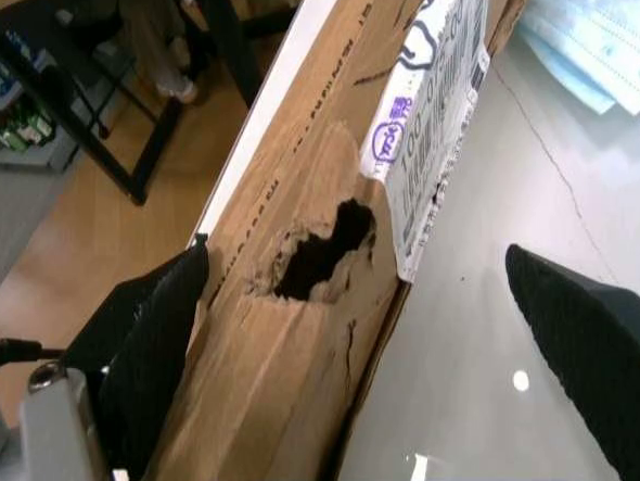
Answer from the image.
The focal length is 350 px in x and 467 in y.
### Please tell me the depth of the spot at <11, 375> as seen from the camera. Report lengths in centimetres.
146.4

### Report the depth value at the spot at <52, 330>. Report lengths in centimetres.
146.1

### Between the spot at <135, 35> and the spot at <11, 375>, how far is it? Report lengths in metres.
1.212

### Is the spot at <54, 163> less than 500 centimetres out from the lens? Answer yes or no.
Yes.

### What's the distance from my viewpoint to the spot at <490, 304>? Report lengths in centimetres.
12.9

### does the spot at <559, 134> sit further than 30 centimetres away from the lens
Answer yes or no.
No.

